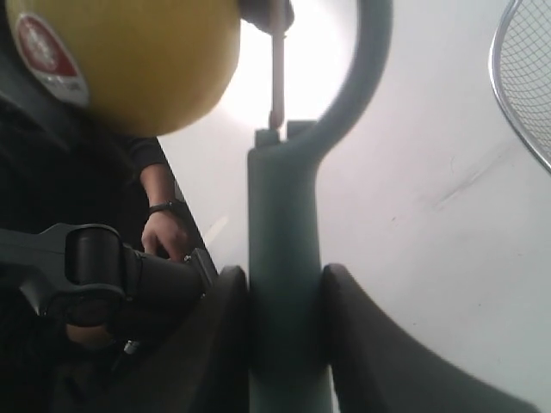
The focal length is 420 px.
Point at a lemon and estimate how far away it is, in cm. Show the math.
Position in the image: (130, 61)
Edge pixels: (27, 67), (236, 67)
Size in pixels = 236 - 27 = 209 px
Actual size ≈ 5.1 cm
Depth = focal length * actual size / size in pixels = 420 * 5.1 / 209 = 10.2 cm
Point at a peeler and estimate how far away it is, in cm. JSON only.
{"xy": [284, 250], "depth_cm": 10.2}
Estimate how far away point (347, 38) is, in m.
0.492
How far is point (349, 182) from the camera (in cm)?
41.0
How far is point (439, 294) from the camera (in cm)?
30.9
